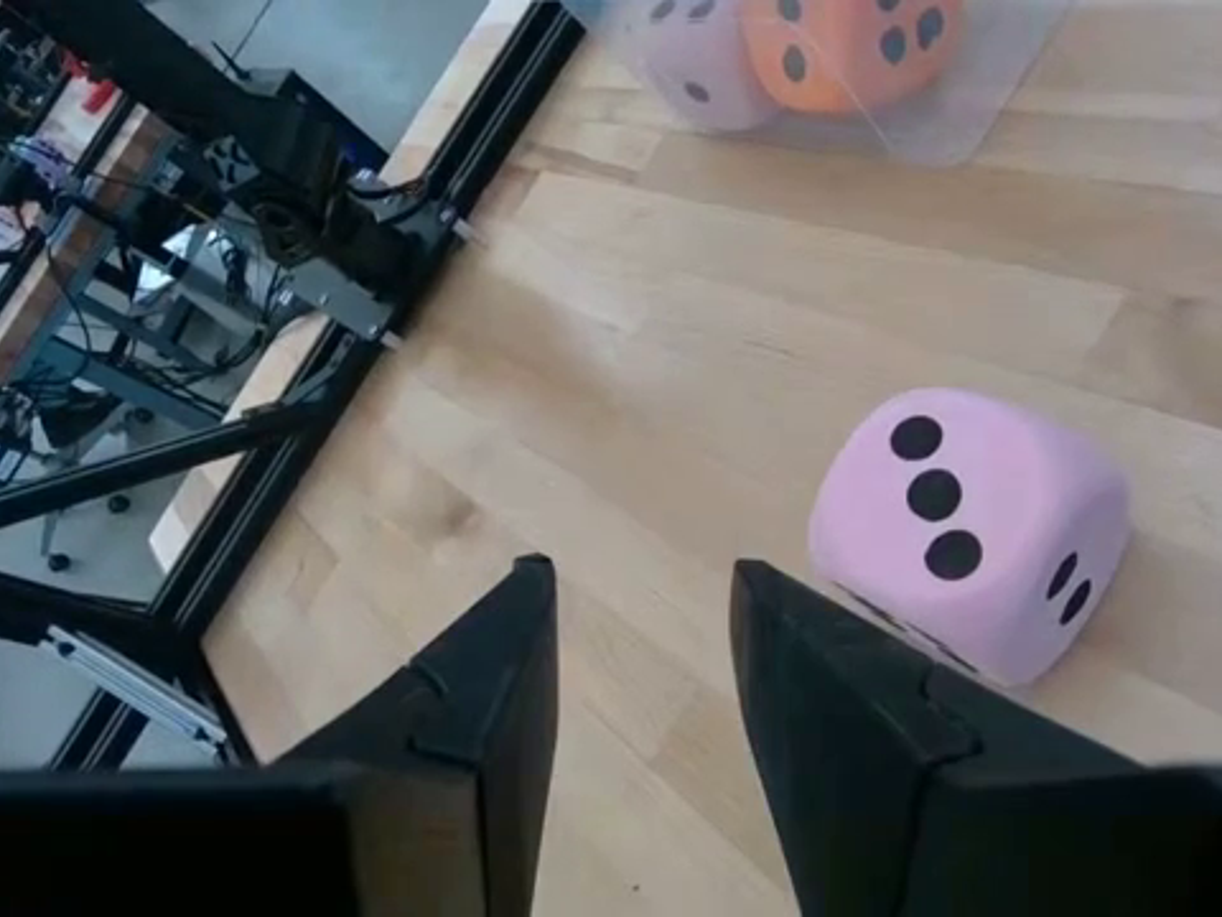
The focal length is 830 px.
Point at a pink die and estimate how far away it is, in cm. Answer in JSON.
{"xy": [968, 536], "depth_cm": 25.7}
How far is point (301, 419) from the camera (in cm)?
65.7
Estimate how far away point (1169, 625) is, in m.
0.281
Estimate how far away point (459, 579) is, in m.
0.509
